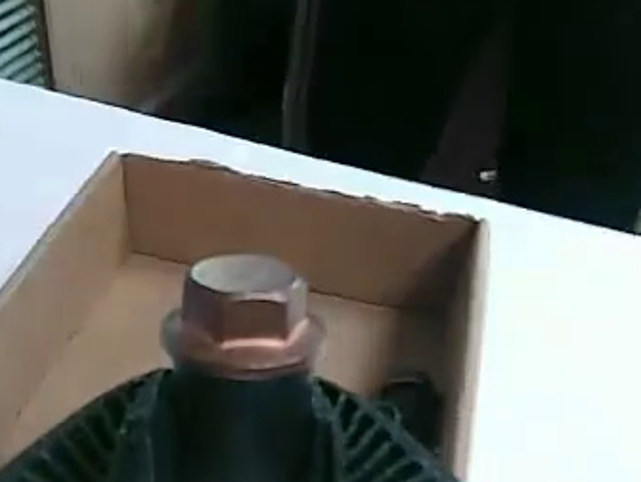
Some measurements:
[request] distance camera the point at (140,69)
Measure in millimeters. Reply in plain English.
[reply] In this image, the depth of the point at (140,69) is roughly 1342 mm.
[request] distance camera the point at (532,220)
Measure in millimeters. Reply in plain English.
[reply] In this image, the depth of the point at (532,220) is roughly 444 mm.
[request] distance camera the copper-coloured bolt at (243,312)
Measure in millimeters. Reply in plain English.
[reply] In this image, the depth of the copper-coloured bolt at (243,312) is roughly 116 mm.
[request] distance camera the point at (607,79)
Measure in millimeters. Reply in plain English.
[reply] In this image, the depth of the point at (607,79) is roughly 846 mm.
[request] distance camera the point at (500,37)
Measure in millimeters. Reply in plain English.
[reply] In this image, the depth of the point at (500,37) is roughly 891 mm.
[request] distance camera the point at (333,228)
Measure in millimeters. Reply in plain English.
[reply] In this image, the depth of the point at (333,228) is roughly 349 mm.
